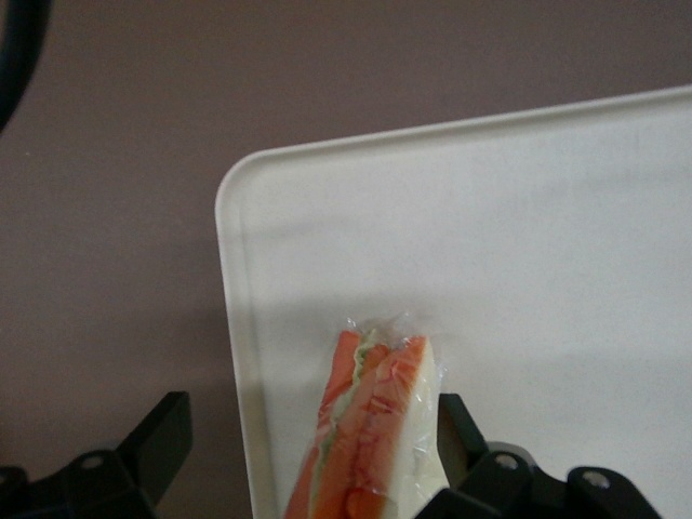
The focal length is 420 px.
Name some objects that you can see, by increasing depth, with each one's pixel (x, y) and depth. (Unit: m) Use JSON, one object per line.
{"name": "plastic wrapped sandwich", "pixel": [372, 453], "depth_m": 0.169}
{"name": "white tray", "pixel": [546, 254], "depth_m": 0.229}

